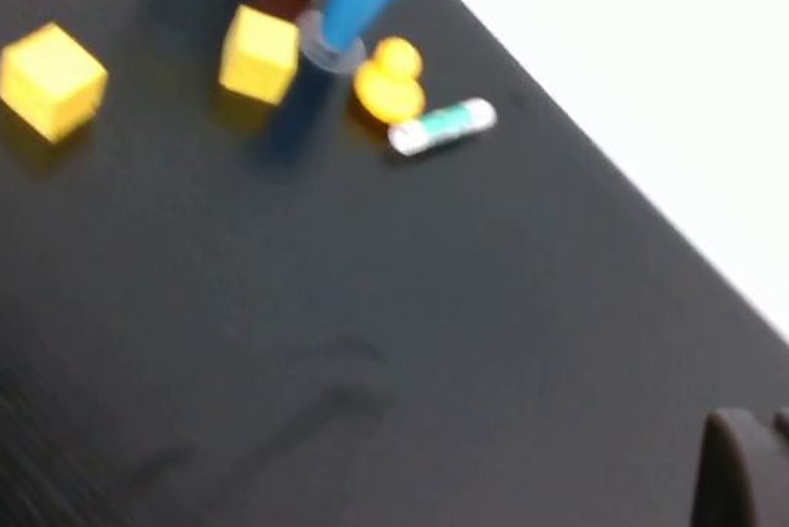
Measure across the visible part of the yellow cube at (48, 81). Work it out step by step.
Physical span: about 5.0 cm
Endpoints: (19, 115), (81, 46)
Span in the image = sqrt((81 - 19)^2 + (115 - 46)^2) = 93 px
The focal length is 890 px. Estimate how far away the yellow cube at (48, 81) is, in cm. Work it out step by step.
Depth = focal length * physical span / span in the image = 890 * 5.0 / 93 = 47.8 cm
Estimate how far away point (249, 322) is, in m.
0.493
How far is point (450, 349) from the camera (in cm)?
55.3
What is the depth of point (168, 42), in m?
0.564
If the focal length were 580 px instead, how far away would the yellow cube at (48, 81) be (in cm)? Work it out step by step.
Depth = focal length * physical span / span in the image = 580 * 5.0 / 93 = 31.2 cm
